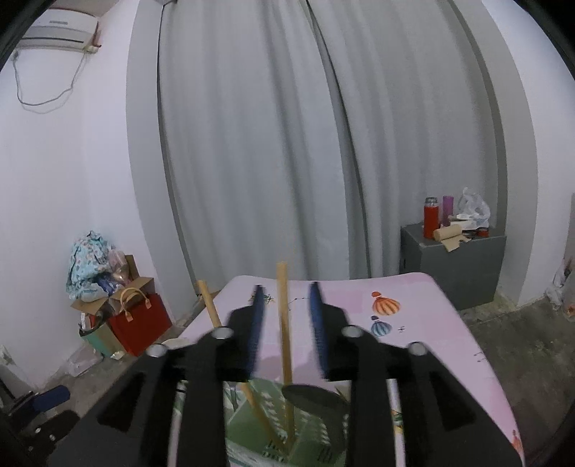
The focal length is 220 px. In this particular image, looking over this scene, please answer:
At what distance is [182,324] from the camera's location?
48.38 inches

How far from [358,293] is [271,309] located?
0.209m

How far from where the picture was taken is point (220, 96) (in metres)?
1.031

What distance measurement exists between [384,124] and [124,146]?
53.84 inches

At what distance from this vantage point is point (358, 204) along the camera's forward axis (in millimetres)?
1063

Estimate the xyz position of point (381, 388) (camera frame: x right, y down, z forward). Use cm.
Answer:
(2.8, 4.4, 5.0)

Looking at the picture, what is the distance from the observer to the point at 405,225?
1152mm

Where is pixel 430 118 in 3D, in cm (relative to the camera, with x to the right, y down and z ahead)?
(81.3, -67.7, 91.6)

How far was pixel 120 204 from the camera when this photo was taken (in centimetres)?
100.9

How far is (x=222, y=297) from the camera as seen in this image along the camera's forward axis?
0.578 m

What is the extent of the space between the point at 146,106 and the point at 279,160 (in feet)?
2.955

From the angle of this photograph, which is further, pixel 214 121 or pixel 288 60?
pixel 214 121

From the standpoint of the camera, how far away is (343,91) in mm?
852

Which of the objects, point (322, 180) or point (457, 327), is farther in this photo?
point (322, 180)

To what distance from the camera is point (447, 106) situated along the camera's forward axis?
856mm

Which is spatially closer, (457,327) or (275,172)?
(457,327)

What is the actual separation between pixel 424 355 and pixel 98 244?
1540 mm

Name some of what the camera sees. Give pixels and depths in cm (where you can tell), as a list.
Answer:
- chopstick (285,330)
- grey cabinet (456,266): 83.3 cm
- holder (266,427)
- red bottle (429,217): 90.8 cm
